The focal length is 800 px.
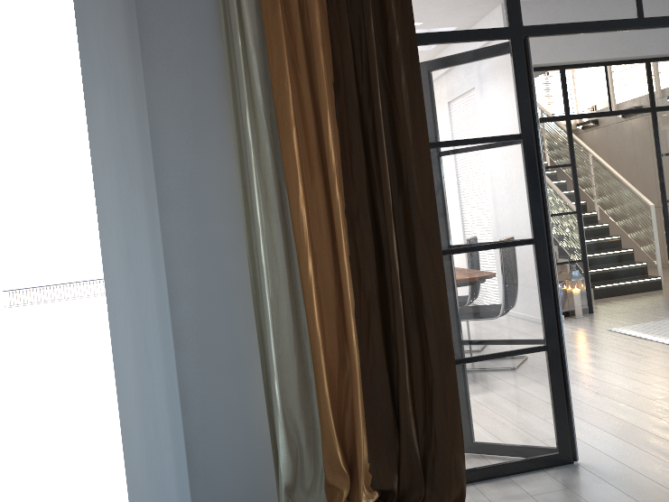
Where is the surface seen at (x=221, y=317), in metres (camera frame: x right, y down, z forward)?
(-0.47, 0.28, 3.42)

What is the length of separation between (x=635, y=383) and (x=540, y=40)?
4261mm

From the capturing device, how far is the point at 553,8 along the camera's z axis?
385cm

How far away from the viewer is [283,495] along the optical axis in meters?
3.34

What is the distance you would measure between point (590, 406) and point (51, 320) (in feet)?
44.1

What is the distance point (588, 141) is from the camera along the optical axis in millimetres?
14066

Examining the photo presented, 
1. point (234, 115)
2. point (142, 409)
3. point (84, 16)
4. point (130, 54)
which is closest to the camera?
point (84, 16)

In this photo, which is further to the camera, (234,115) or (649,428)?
(649,428)

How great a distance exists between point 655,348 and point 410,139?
12.9ft

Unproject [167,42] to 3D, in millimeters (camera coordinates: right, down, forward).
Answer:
(-701, -875, 3367)

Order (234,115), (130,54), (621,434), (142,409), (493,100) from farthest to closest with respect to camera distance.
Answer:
1. (621,434)
2. (493,100)
3. (234,115)
4. (130,54)
5. (142,409)

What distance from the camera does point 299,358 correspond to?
3.41 metres

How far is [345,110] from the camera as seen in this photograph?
3.40 m

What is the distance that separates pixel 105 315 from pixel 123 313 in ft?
50.0

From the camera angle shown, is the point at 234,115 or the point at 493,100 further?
the point at 493,100

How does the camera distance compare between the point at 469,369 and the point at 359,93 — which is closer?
the point at 359,93

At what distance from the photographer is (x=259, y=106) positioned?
3357mm

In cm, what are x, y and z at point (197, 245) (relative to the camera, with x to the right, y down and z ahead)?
(-57, -3, 340)

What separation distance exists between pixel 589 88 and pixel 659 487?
5938mm

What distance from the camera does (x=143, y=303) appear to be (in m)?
2.24

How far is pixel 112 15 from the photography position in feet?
7.46

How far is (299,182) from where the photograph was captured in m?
3.34

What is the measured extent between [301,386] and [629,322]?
17.1ft
